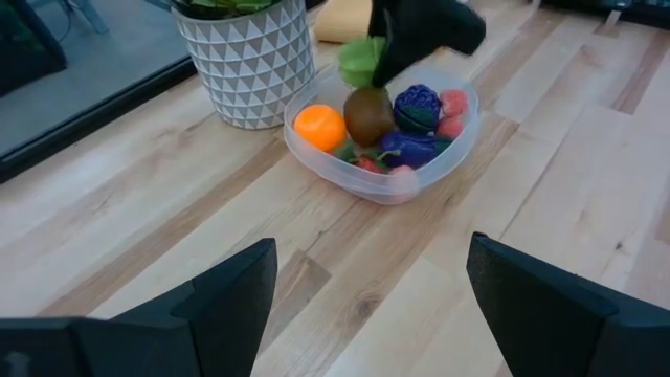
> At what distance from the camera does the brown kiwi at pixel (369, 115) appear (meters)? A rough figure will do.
About 0.32 m.
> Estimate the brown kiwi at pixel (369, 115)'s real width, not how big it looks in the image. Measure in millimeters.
About 47 mm, judging by the image.
